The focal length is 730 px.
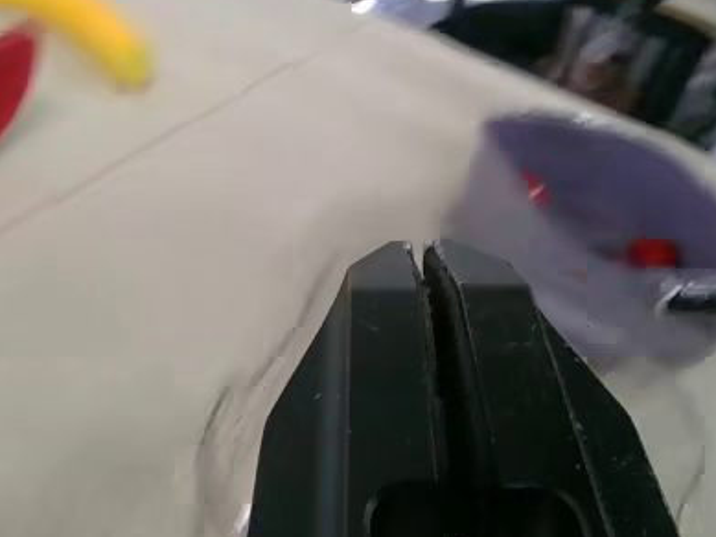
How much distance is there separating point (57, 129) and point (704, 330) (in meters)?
0.381

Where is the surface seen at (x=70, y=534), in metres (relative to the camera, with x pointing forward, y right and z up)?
(0.246, -0.095, -0.088)

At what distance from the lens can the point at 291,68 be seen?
22.52 inches

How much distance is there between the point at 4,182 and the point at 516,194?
0.867 feet

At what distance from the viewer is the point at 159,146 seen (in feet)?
1.436

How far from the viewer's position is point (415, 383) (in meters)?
0.066

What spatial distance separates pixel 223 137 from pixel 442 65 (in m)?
0.301

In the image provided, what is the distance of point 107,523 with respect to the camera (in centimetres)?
25.1

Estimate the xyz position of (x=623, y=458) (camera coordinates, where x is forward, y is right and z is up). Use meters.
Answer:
(0.063, 0.023, -0.016)

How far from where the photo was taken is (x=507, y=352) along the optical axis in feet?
0.226

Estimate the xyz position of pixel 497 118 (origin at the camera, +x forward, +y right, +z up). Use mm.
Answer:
(428, 84, 90)

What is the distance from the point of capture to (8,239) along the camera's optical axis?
1.128ft

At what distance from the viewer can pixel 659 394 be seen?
38.9cm

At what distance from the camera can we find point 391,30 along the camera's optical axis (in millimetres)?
721

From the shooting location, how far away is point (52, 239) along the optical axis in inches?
13.86

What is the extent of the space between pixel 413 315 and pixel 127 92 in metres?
0.446
